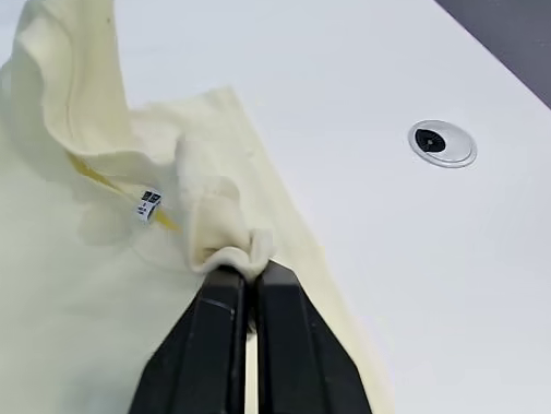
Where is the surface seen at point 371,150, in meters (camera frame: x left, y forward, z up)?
(-0.082, 0.299, 0.048)

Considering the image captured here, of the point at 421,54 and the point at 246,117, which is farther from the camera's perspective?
the point at 421,54

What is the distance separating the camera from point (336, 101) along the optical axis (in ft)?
1.10

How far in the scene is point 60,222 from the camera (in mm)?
203

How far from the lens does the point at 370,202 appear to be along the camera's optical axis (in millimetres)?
263

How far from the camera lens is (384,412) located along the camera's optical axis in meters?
0.17

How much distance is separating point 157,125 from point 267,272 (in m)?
0.22

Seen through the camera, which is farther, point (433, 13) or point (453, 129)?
point (433, 13)

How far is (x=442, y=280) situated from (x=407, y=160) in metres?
0.11

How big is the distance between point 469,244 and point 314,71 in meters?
0.22

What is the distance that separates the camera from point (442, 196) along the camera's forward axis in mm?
276

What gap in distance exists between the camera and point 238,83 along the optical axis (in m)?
0.34

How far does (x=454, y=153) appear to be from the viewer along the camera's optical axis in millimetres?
307

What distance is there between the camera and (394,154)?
0.30 metres

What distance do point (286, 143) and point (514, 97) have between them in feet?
0.82

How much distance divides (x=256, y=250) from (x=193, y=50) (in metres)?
0.33

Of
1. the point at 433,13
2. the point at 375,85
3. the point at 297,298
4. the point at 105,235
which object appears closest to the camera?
the point at 297,298

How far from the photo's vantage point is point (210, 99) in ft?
1.03

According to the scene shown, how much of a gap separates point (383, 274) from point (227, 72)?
0.24m

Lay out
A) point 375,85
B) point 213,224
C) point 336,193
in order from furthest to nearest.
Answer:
point 375,85 > point 336,193 > point 213,224

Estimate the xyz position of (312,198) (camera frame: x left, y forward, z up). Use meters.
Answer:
(-0.028, 0.260, 0.006)

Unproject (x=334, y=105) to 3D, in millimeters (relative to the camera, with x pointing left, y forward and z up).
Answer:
(-55, 331, 94)

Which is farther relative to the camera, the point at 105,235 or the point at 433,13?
the point at 433,13
